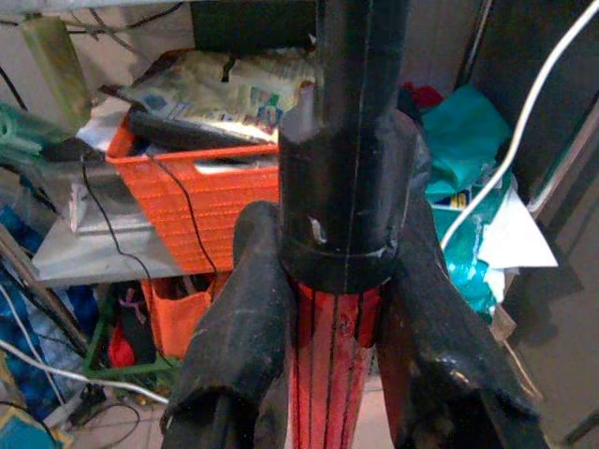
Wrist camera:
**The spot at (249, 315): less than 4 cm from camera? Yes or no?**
no

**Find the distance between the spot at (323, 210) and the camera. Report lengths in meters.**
0.062 m

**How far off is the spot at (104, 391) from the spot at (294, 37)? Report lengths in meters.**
0.841 m

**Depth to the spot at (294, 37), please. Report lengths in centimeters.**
60.8 cm

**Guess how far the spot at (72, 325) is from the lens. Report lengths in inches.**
27.5 in

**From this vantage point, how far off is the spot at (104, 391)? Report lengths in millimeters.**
860 mm

